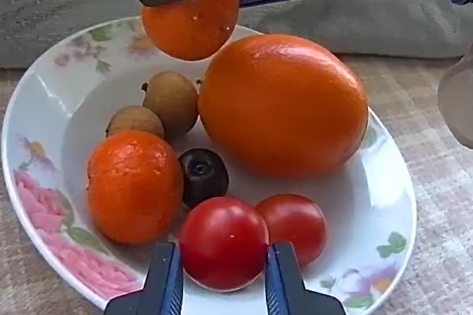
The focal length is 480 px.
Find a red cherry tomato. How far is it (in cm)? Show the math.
Position in the image: (222, 239)
Edges: (223, 196), (223, 290)
Span in pixels = 290 - 196 = 94 px
Physical span ~ 2.4 cm
Depth = focal length * physical span / span in pixels = 480 * 2.4 / 94 = 12.3 cm
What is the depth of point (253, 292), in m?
0.170
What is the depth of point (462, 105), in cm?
11.4
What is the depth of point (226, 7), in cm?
16.0
